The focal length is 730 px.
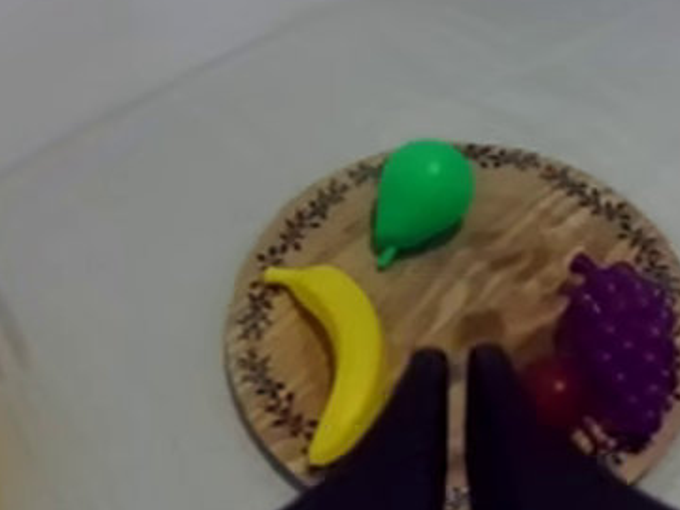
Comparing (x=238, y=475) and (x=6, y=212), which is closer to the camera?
(x=238, y=475)

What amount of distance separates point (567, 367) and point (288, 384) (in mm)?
183

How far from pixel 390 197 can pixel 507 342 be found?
0.13 metres

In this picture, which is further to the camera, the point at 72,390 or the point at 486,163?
the point at 486,163

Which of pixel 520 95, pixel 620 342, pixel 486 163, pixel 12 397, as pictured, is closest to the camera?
pixel 620 342

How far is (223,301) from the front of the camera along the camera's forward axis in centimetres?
55.4

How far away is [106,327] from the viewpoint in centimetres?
54.8

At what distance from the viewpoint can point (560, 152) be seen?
2.033 ft

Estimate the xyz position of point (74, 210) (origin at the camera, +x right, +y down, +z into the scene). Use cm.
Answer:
(-24.5, -3.9, 64.1)

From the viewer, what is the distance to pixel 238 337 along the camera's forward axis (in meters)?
0.51

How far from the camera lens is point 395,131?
26.29 inches

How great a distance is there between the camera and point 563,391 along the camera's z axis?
0.42 meters

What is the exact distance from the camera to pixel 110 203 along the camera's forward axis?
644 mm

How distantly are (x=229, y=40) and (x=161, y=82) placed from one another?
84 millimetres

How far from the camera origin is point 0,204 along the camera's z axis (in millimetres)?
657

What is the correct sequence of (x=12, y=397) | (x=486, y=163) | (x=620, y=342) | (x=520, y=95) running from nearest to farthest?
(x=620, y=342)
(x=12, y=397)
(x=486, y=163)
(x=520, y=95)

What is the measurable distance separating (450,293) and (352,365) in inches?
4.45

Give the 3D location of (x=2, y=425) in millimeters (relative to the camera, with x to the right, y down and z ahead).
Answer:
(-255, 126, 496)

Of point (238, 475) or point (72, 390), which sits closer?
point (238, 475)

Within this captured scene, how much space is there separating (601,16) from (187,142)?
479 mm

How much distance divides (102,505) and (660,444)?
0.35 meters

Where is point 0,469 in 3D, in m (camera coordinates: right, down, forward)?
(-0.248, 0.152, 0.471)

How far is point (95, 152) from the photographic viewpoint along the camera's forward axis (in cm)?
69.4
